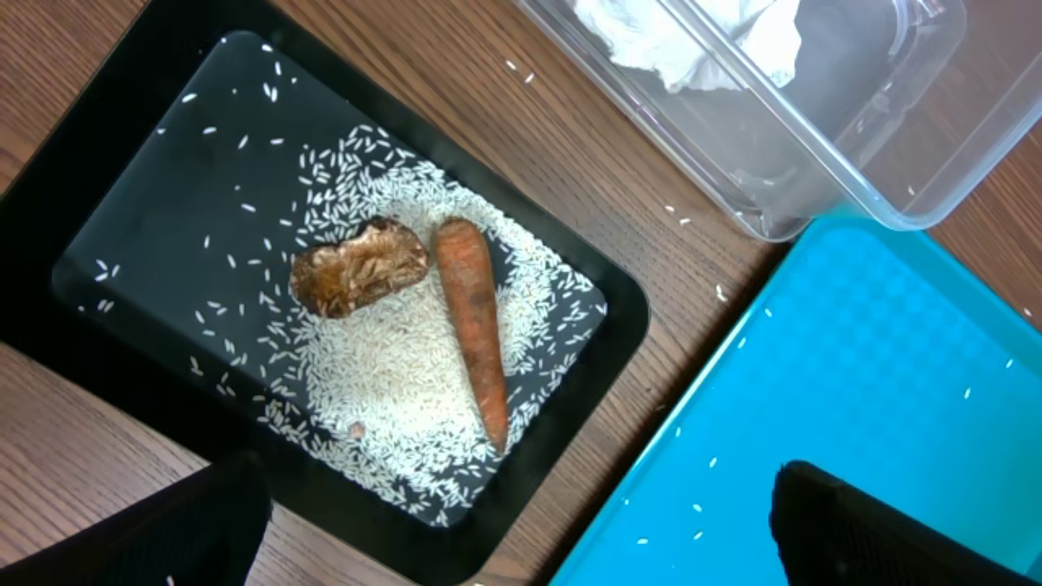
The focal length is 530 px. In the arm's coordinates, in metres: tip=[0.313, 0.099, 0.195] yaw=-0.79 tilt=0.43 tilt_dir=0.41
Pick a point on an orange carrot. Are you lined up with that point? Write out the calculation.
Orange carrot: at (474, 332)
Where the gripper would land: (464, 340)
Error right in the picture ≈ 0.005 m
Error up in the picture ≈ 0.005 m
Picture right, in the arm's axes = (cos(yaw), sin(yaw)) = (cos(-0.79), sin(-0.79)) = (0.704, -0.710)
Picture up, in the arm's axes = (-sin(yaw), cos(yaw)) = (0.710, 0.704)
Move = error right × picture right + error up × picture up = 0.005 × (0.704, -0.710) + 0.005 × (0.710, 0.704) = (0.007, 0.000) m
Target = tip + move = (0.313, 0.099) + (0.007, 0.000) = (0.320, 0.099) m
Distance to move = √(0.007² + 0.000²) = 0.007 m
Lined up (within 0.02 m)? 0.007 < 0.02, so yes
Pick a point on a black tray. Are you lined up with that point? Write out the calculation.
Black tray: at (148, 181)
Where the gripper would land: (464, 340)
Error right in the picture ≈ -0.156 m
Error up in the picture ≈ 0.078 m
Picture right, in the arm's axes = (cos(yaw), sin(yaw)) = (cos(-0.79), sin(-0.79)) = (0.704, -0.710)
Picture up, in the arm's axes = (-sin(yaw), cos(yaw)) = (0.710, 0.704)
Move = error right × picture right + error up × picture up = -0.156 × (0.704, -0.710) + 0.078 × (0.710, 0.704) = (-0.054, 0.166) m
Target = tip + move = (0.313, 0.099) + (-0.054, 0.166) = (0.259, 0.265) m
Distance to move = √((-0.054)² + 0.166²) = 0.175 m
Lined up (within 0.02 m)? 0.175 ≥ 0.02, so no
